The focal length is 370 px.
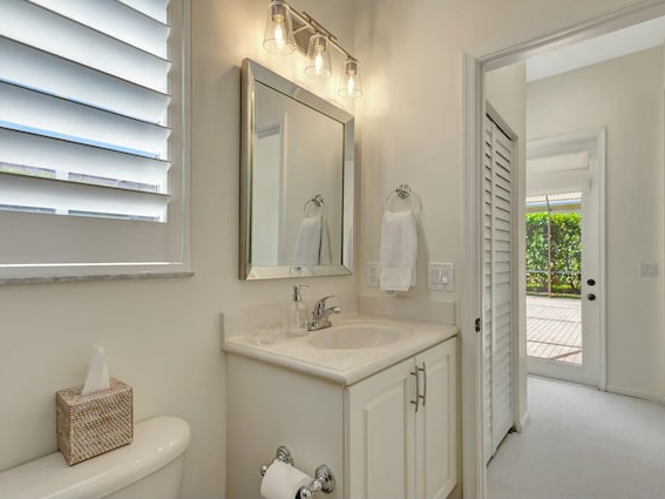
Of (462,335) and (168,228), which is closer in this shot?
(168,228)

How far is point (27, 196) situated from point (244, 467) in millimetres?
1001

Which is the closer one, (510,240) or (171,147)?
(171,147)

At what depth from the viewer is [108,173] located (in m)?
1.01

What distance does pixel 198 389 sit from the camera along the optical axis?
1.21 meters

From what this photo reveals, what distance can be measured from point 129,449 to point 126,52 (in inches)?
41.2

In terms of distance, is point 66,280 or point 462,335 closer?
point 66,280

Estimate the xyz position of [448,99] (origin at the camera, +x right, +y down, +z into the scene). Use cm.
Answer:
(51, -66, 158)

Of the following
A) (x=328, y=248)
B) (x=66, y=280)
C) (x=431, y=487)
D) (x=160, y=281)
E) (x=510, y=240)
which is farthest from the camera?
(x=510, y=240)

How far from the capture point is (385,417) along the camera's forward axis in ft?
3.58

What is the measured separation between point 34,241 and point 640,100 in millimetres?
3996

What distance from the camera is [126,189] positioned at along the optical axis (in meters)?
1.02

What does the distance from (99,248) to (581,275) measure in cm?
365

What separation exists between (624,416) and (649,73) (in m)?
2.69

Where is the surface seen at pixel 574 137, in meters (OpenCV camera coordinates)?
(2.15, -0.99, 3.19)

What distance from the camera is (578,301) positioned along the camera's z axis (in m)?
3.29

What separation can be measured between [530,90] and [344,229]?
289 cm

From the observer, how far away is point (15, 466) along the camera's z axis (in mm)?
855

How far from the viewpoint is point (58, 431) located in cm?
91

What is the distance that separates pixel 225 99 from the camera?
1297mm

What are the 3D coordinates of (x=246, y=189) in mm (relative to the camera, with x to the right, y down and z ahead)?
(-308, -216, 1331)

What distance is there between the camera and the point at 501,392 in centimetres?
215

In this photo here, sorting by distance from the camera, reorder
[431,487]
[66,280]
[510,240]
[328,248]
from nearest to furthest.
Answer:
[66,280] → [431,487] → [328,248] → [510,240]
